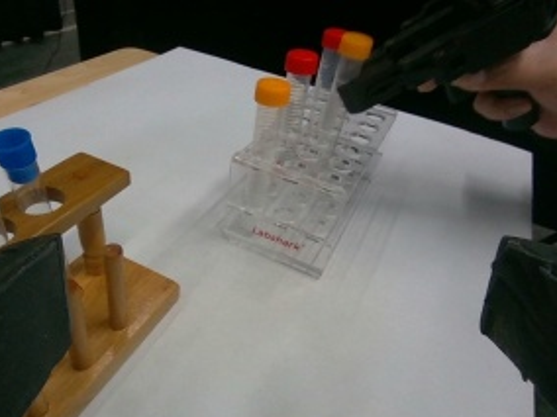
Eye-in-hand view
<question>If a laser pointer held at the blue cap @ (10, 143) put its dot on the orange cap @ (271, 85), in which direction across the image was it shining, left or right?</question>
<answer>right</answer>
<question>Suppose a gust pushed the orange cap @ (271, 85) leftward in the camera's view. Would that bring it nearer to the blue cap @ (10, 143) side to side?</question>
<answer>yes</answer>
